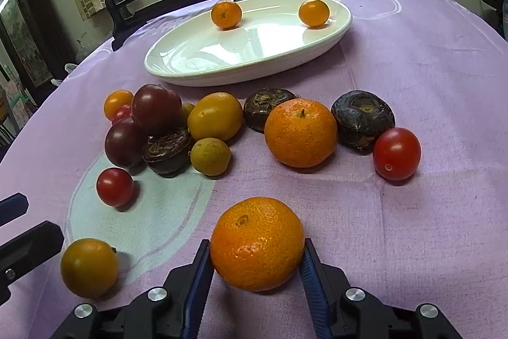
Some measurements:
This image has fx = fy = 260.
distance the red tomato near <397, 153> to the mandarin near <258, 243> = 3 in.
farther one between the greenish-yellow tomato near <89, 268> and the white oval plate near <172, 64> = The white oval plate.
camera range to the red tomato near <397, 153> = 5 in.
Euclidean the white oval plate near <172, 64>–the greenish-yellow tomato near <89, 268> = 10 in.
